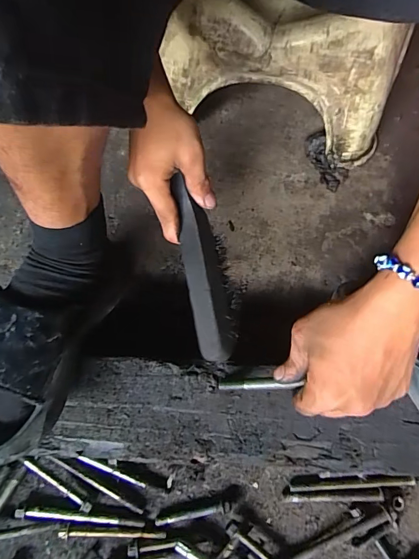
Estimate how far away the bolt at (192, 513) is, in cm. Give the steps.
Opposite edges: (154, 520), (230, 503)
Physical size ≈ 8.5 cm
Size in the image = sqrt((230 - 154)^2 + (520 - 503)^2) = 78 px
Focal length ≈ 390 px
Distance from the camera = focal length * physical size / size in the image = 390 * 8.5 / 78 = 42.5 cm
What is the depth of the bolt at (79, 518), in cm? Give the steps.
Opposite edges: (15, 512), (144, 521)
Physical size ≈ 14.0 cm
Size in the image = sqrt((144 - 15)^2 + (521 - 512)^2) = 129 px
Distance from the camera = focal length * physical size / size in the image = 390 * 14.0 / 129 = 42.3 cm
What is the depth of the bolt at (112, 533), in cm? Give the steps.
Opposite edges: (58, 532), (166, 533)
Physical size ≈ 11.6 cm
Size in the image = sqrt((166 - 58)^2 + (533 - 532)^2) = 108 px
Distance from the camera = focal length * physical size / size in the image = 390 * 11.6 / 108 = 41.9 cm
